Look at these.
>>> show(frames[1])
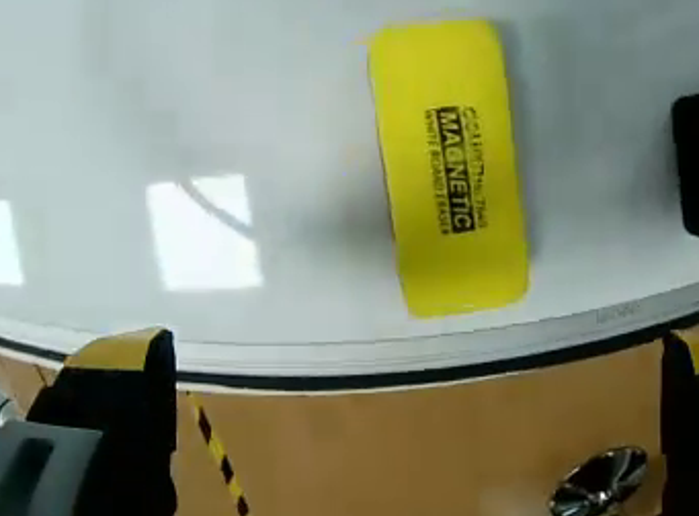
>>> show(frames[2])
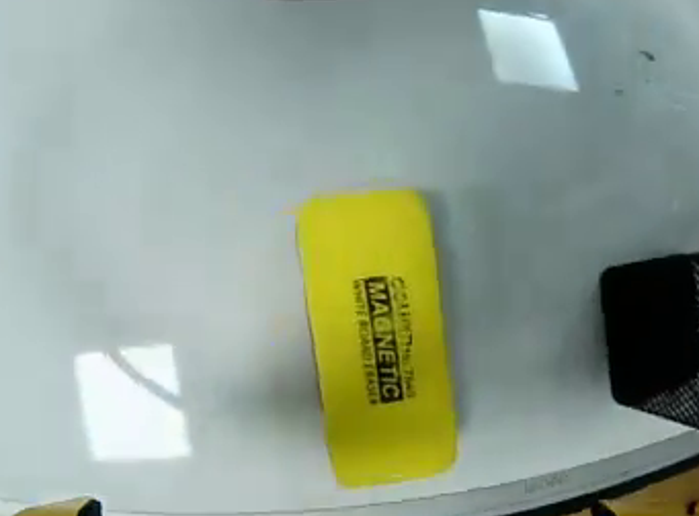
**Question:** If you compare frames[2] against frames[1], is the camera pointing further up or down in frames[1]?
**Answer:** Down

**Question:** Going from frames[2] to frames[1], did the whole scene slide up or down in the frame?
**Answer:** Up

